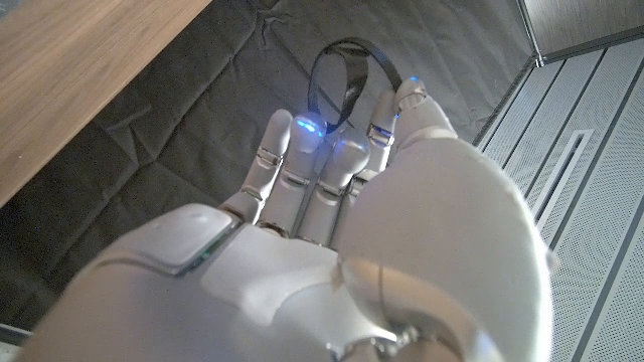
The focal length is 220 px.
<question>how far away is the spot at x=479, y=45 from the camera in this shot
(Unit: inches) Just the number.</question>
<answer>32</answer>
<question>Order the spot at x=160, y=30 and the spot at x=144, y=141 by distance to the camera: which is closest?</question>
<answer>spot at x=160, y=30</answer>
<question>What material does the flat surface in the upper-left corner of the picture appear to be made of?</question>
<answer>Wood</answer>
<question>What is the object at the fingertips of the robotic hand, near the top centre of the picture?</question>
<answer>A looped black strap</answer>
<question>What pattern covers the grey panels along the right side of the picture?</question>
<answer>Rows of small dots or perforations</answer>
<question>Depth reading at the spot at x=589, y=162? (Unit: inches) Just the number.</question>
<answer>49</answer>
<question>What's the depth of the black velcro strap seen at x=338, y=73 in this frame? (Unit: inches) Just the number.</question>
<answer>25</answer>
